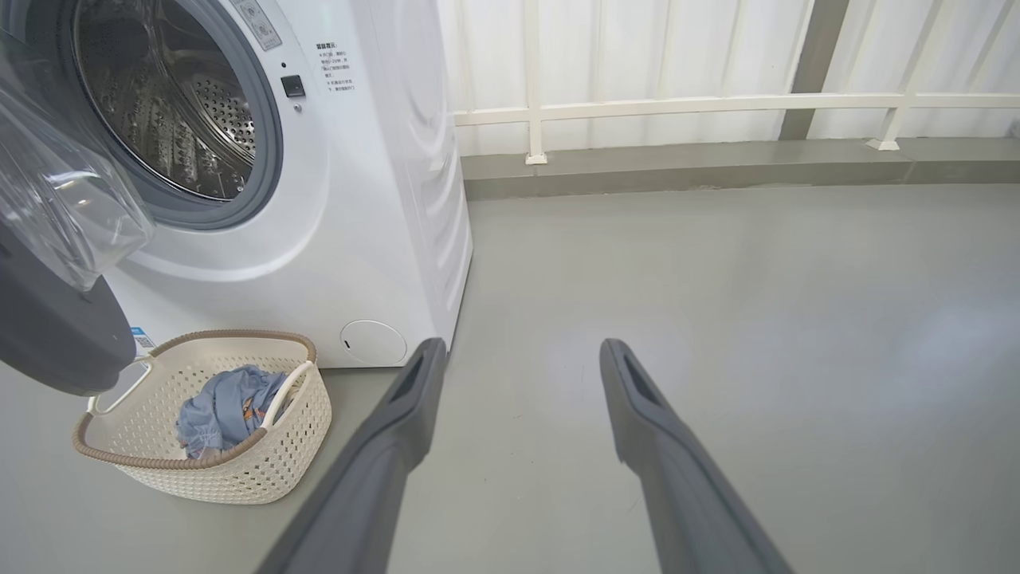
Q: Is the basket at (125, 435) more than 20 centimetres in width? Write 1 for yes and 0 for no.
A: 1
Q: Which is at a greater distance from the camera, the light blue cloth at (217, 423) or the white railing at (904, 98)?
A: The white railing.
